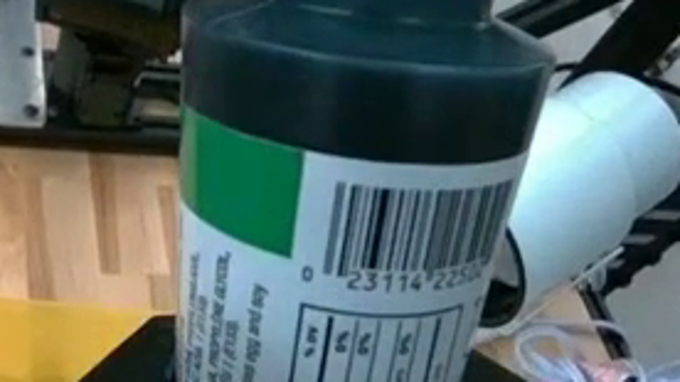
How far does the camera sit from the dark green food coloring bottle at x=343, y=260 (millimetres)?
The dark green food coloring bottle at x=343, y=260 sits about 66 millimetres away.
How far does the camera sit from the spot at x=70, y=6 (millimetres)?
Somewhere near 412 millimetres.
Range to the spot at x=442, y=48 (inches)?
I'd say 2.5 inches.
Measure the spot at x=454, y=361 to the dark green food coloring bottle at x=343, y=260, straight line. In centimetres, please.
Somewhere around 1.8 centimetres.
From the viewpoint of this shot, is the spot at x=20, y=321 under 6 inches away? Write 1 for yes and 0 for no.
0
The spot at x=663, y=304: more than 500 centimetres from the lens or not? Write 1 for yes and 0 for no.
0
